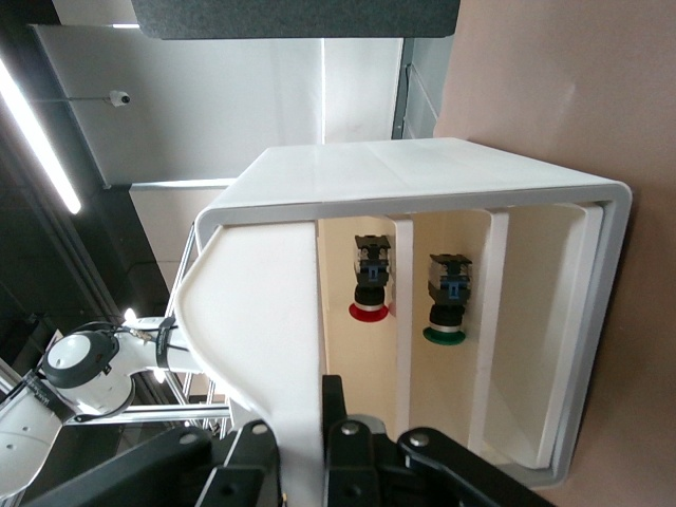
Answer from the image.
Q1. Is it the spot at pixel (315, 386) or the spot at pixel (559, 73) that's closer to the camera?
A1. The spot at pixel (315, 386).

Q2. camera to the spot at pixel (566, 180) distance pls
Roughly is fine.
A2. About 28 cm.

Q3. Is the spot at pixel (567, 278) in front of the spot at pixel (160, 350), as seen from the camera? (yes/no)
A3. Yes.

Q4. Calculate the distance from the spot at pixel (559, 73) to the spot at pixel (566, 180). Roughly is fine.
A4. About 14 cm.

